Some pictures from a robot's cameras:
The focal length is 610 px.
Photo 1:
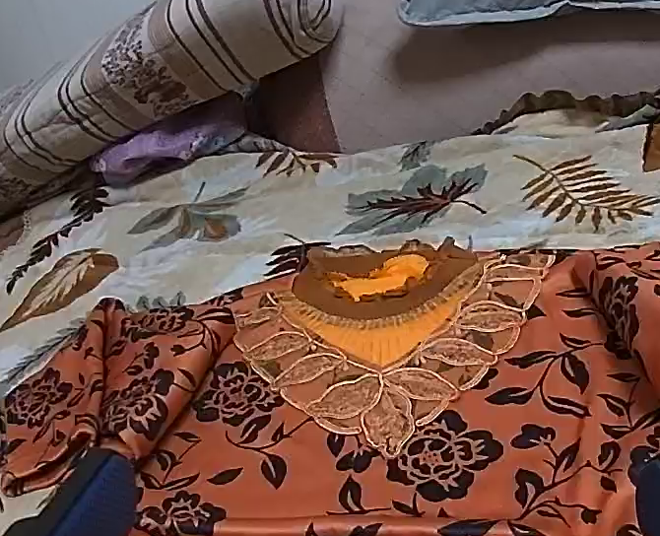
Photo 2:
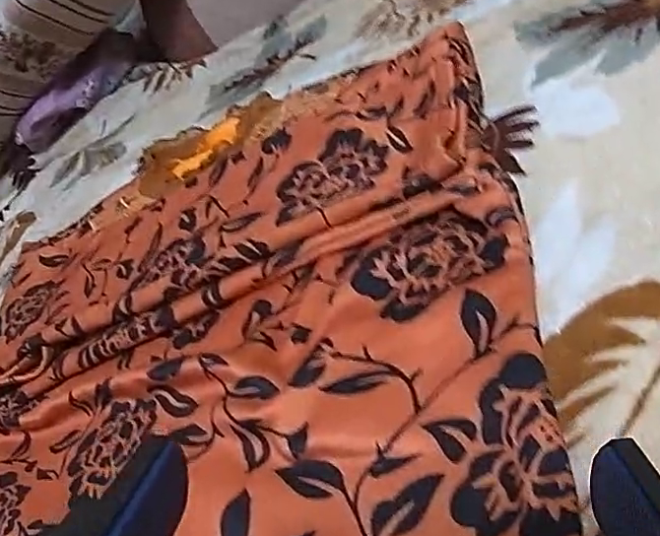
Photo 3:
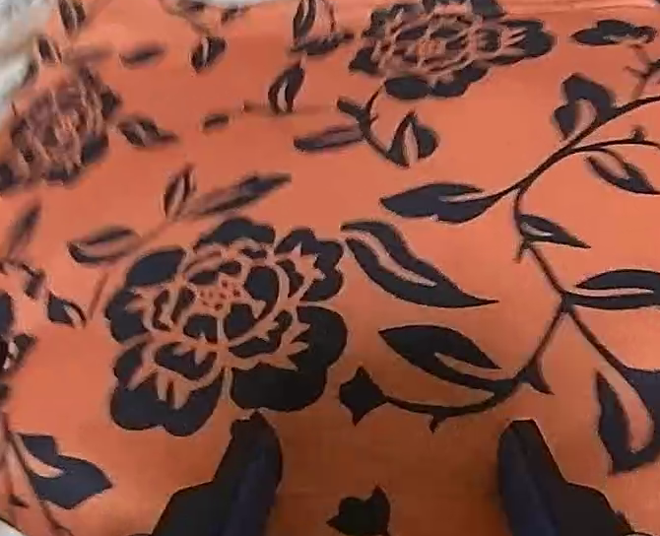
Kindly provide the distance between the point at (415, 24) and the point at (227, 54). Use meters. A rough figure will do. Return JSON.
{"value_m": 0.09}
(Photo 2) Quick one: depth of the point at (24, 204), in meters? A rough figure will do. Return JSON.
{"value_m": 0.78}
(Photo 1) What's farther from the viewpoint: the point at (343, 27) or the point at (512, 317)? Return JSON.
{"value": "point at (343, 27)"}
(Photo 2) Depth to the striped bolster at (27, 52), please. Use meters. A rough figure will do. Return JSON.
{"value_m": 0.68}
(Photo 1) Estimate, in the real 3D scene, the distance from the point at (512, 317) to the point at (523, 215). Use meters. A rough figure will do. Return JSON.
{"value_m": 0.15}
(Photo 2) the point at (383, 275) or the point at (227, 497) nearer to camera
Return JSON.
{"value": "point at (227, 497)"}
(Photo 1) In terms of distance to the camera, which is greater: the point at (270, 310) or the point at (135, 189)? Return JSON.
{"value": "point at (135, 189)"}
